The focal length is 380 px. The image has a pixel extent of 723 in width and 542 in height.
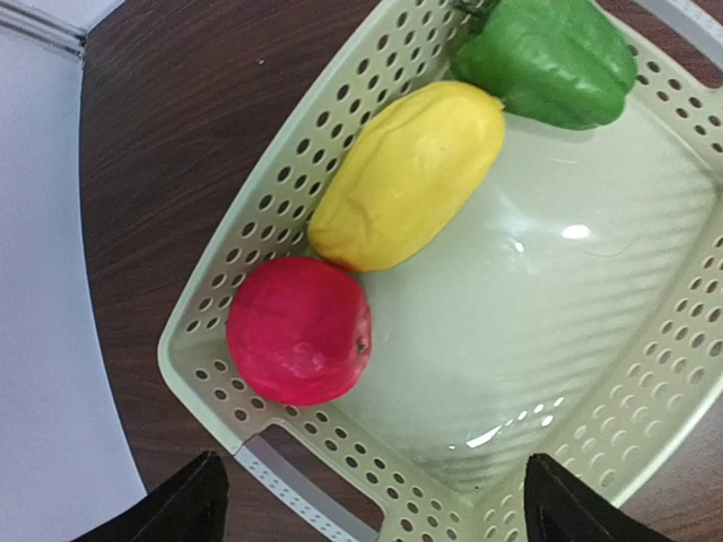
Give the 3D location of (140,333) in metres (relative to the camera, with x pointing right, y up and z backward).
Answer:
(-0.196, -0.044, -0.281)

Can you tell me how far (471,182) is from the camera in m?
0.17

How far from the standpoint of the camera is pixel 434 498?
20.2 centimetres

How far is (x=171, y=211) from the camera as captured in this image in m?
0.27

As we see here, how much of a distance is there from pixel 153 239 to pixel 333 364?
0.20 metres

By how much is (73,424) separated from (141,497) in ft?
0.36

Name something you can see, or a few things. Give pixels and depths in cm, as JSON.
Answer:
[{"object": "green pepper", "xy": [550, 59], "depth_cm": 13.3}, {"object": "red fruit", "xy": [298, 329], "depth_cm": 16.1}]

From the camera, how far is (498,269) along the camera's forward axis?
0.20 m

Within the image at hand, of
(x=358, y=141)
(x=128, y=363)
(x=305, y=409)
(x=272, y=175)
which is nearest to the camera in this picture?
(x=272, y=175)

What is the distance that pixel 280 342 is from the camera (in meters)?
0.16

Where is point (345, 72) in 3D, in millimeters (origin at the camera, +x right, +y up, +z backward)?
(-11, 88, -143)

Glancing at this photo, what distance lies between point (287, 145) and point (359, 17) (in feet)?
0.47

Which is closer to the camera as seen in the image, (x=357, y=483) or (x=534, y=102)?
(x=534, y=102)

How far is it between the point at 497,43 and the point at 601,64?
0.167ft

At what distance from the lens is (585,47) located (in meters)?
0.13

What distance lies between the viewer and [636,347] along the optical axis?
0.17m

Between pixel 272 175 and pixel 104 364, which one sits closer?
pixel 272 175

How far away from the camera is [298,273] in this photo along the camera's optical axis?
0.17 meters
